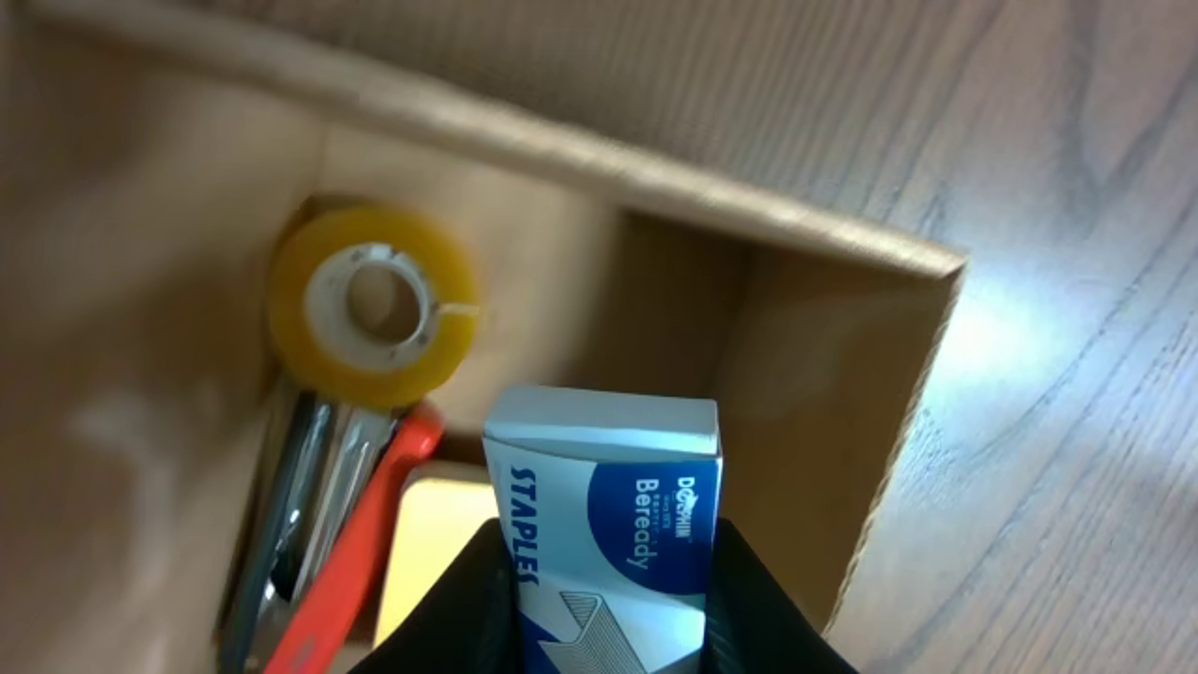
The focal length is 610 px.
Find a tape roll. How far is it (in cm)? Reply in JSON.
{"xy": [377, 373], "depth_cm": 17.0}
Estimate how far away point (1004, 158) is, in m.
0.187
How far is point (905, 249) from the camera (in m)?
0.085
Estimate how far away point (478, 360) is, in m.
0.184
